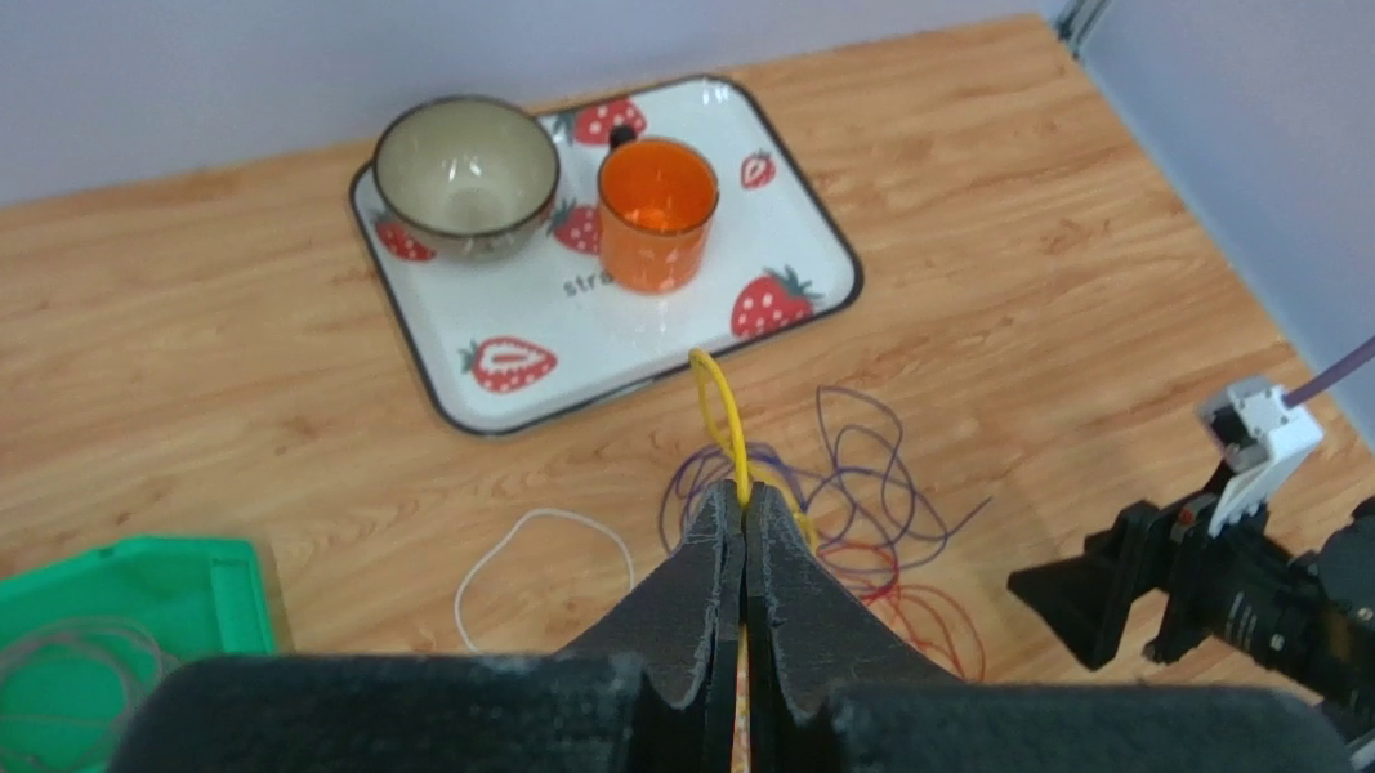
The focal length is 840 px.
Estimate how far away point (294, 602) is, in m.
0.518
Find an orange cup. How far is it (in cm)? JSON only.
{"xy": [655, 177], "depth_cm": 62.5}
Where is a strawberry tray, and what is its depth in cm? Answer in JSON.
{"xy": [535, 340], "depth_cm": 62.5}
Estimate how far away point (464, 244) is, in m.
0.588
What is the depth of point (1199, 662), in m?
0.614
